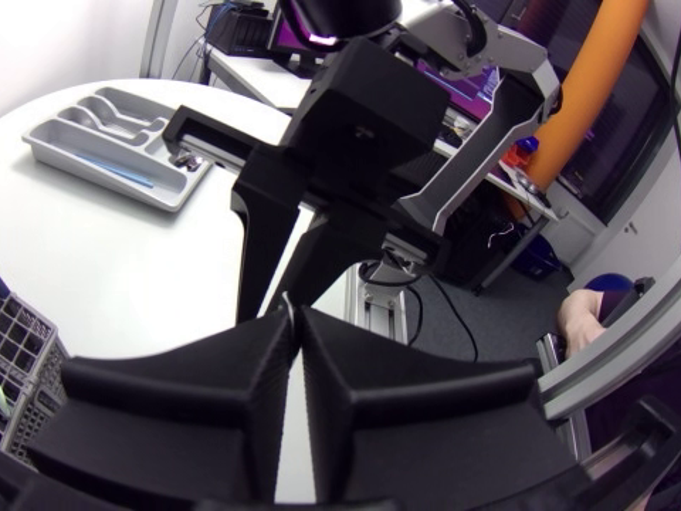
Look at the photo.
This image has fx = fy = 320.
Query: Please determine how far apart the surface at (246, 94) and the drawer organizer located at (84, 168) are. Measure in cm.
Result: Around 83.9 cm, point to point.
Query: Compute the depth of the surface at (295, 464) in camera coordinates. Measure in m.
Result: Somewhere near 0.307 m.
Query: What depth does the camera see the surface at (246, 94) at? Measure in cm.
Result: Roughly 106.8 cm.
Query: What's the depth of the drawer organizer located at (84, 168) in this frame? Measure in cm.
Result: 37.9 cm or so.
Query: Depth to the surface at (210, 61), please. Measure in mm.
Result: Roughly 1165 mm.
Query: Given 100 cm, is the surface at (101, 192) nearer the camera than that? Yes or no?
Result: Yes
